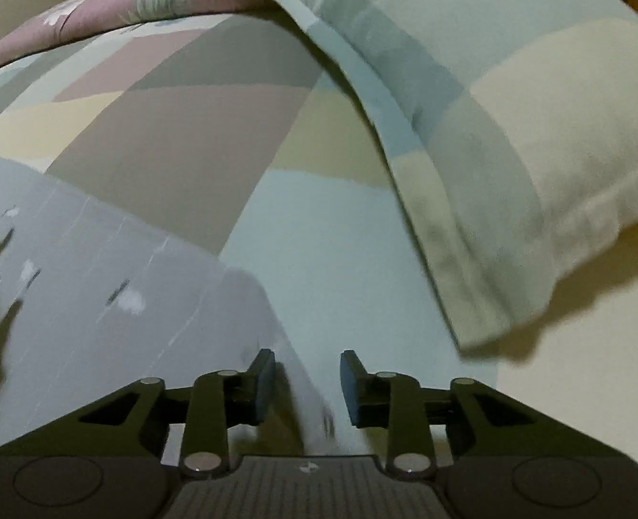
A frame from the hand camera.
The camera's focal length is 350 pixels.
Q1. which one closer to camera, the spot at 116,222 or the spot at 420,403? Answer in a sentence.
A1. When the spot at 116,222 and the spot at 420,403 are compared by distance to the camera, the closer is the spot at 420,403.

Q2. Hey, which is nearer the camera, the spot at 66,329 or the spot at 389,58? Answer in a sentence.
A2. Between the spot at 66,329 and the spot at 389,58, the one more in the foreground is the spot at 66,329.

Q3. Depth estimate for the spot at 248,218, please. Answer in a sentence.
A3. Measured from the camera, the spot at 248,218 is 0.215 metres away.

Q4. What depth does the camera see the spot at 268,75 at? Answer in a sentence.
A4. The range from the camera to the spot at 268,75 is 0.340 metres.

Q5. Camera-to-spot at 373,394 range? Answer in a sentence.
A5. The z-distance from the camera to the spot at 373,394 is 0.093 metres.

